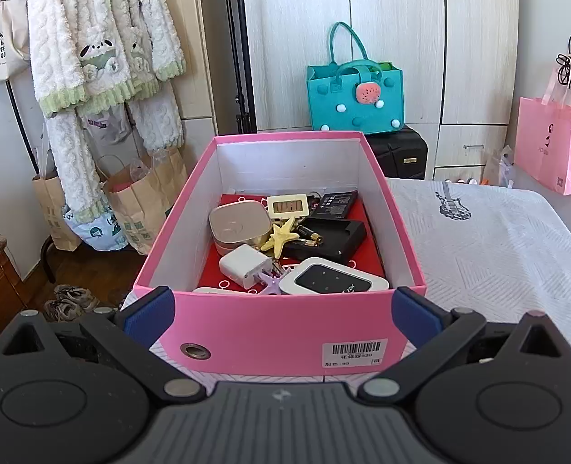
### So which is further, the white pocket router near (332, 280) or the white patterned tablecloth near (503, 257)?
the white patterned tablecloth

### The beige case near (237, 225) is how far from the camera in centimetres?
41.8 cm

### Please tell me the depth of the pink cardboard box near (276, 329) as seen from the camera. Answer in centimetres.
24.1 cm

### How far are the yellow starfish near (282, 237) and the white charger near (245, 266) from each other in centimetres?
5.7 cm

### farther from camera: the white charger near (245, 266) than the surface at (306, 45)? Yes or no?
no

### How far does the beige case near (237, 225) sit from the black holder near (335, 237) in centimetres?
12.2 cm

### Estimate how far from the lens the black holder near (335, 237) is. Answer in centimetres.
38.4 cm

